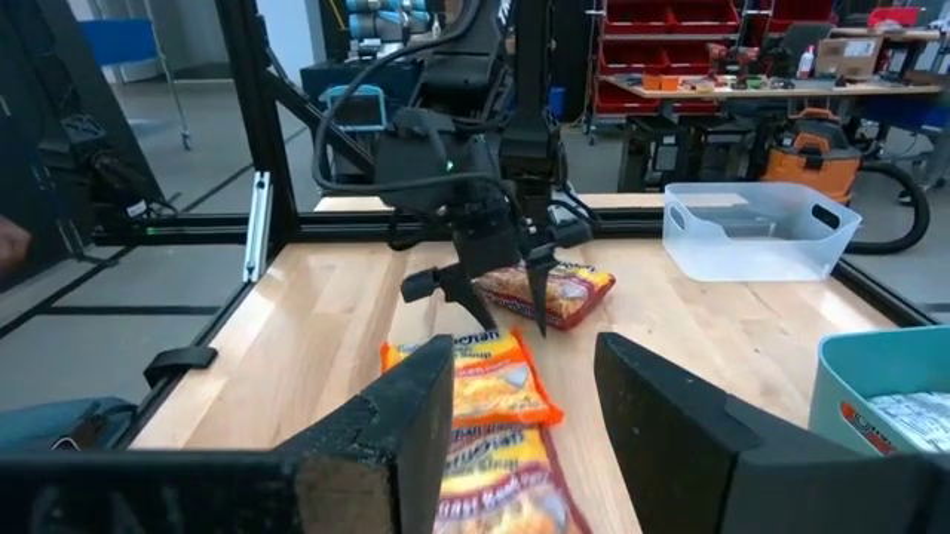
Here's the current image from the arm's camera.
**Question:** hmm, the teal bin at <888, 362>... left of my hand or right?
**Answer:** My answer: right.

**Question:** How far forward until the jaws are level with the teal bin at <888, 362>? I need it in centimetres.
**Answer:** About 21.5 cm along the axis.

